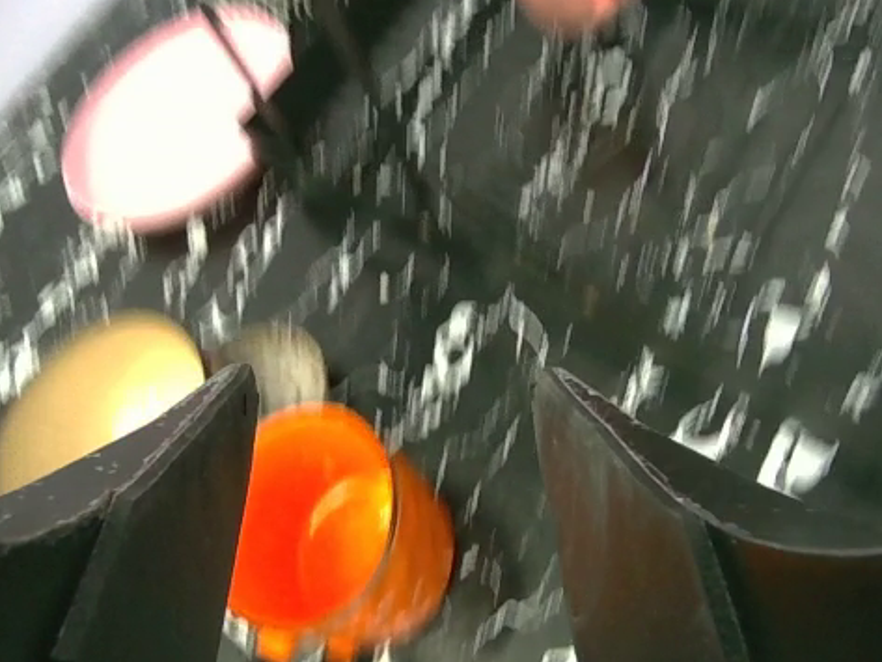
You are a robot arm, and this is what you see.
lateral gap from the fingertips to the orange cup at (344, 565) - 2.5 centimetres to the left
the orange cup at (344, 565) depth along approach from fingertips - 3.5 centimetres
